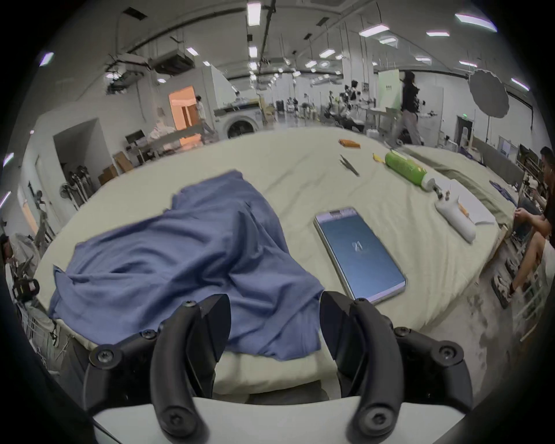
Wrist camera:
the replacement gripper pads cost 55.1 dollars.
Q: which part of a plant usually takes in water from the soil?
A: the roots
Q: From the camera's viewpoint, is the phone @ (359, 252) closer in than the spot at (385, 133)? Answer yes or no.
A: yes
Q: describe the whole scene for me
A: a table with a pale cover fills the middle of the view, holding a rumpled blue cloth, a phone, a green bottle and some other small items. behind it is a large white room with rows of ceiling lights, lots of equipment and a few people. two black gripper fingers reach in from the bottom edge.
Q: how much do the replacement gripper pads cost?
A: they cost 55.1 dollars.
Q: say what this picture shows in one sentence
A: a wide-angle view of a cloth-covered table in a big workspace, with a crumpled blue garment or cloth, a phone and a few bottles on it, and black gripper fingers at the bottom.
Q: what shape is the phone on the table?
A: it's a rectangle with rounded corners.
Q: camera to the spot at (168, 165) distance pls
(in cm)
A: 72.2
